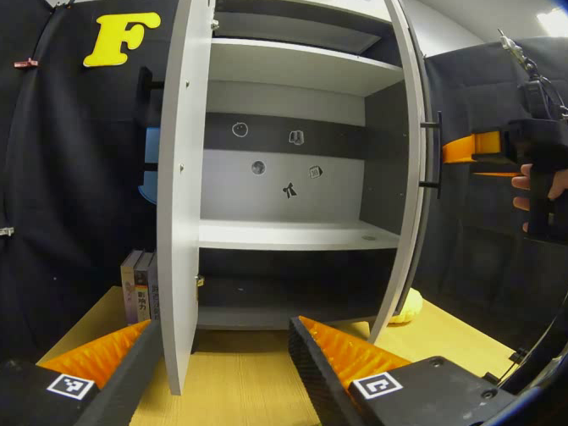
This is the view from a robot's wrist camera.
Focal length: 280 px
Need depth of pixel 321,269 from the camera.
32.8in
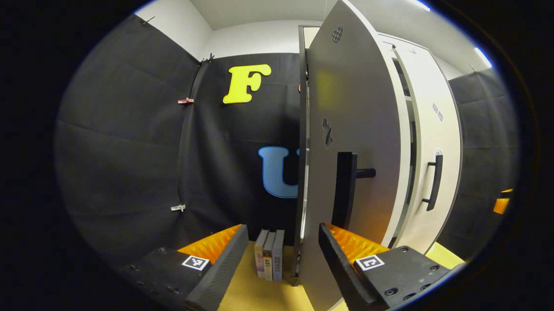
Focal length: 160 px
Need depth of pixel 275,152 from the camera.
31.9in
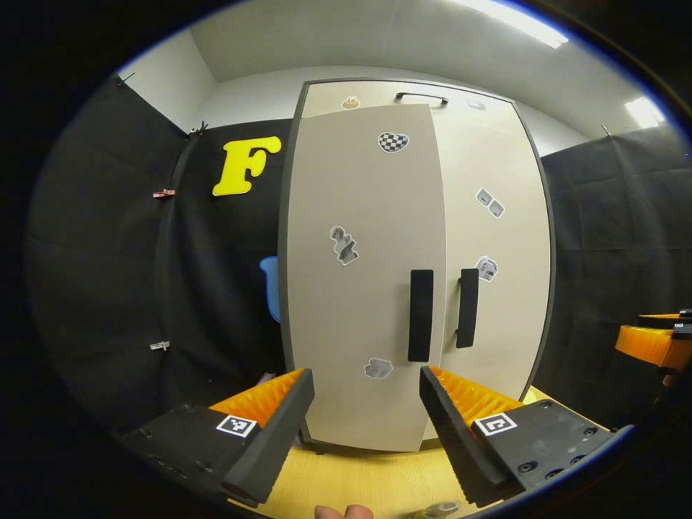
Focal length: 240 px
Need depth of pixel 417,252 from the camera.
11.1in
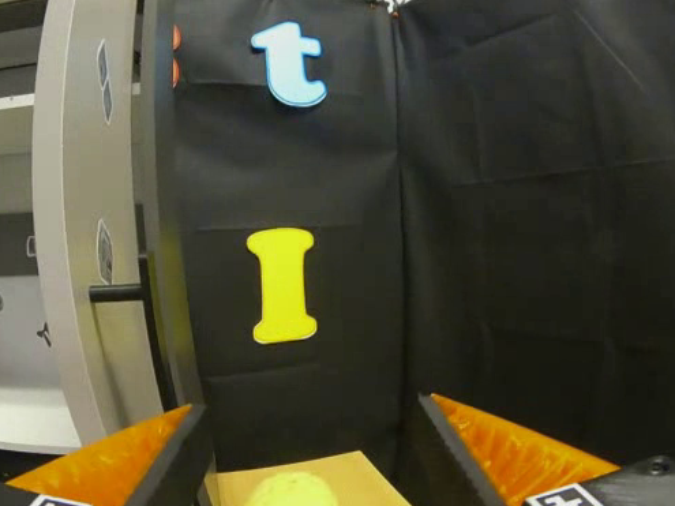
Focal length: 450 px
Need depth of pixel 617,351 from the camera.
26.2in
